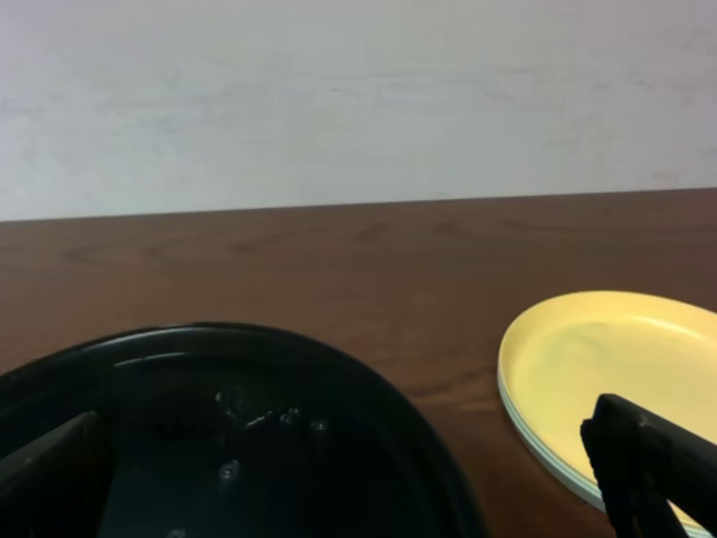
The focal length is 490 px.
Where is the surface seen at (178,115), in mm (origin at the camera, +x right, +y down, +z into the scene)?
(-211, -180, 557)

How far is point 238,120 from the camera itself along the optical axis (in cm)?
56.3

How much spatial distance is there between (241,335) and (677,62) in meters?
0.567

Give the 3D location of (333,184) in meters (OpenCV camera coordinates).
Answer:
(-0.032, -0.107, 0.612)

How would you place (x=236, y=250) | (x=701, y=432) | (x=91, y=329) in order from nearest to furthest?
1. (x=701, y=432)
2. (x=91, y=329)
3. (x=236, y=250)

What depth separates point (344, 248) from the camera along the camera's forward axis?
20.49 inches

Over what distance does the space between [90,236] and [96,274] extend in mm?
103

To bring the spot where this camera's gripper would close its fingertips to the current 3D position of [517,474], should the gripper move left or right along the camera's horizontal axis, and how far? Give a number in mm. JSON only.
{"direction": "right", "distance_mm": 95}

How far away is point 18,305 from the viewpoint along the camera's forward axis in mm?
438

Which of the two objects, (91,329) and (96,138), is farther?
(96,138)

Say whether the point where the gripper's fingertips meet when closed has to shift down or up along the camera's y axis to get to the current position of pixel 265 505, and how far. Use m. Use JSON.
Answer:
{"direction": "down", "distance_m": 0.093}

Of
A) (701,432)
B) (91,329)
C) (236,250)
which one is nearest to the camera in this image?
(701,432)

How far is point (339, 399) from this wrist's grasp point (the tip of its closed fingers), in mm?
228

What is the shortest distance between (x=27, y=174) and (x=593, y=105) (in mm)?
697

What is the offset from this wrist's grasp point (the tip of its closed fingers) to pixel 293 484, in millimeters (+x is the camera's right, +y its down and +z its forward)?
(-32, 86, 173)

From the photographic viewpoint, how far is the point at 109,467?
0.311 ft

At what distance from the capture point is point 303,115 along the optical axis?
56.5 centimetres

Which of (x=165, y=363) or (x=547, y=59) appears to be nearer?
(x=165, y=363)

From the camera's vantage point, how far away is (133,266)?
498 mm

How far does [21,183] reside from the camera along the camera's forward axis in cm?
59.0

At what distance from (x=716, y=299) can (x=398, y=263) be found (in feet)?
0.903

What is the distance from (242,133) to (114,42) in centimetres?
16.6

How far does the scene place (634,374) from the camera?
0.338 m

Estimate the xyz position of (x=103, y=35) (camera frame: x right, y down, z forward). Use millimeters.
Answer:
(-277, -254, 509)

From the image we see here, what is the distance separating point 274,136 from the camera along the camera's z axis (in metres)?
0.575

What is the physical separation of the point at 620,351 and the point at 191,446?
300mm

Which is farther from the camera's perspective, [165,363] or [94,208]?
[94,208]
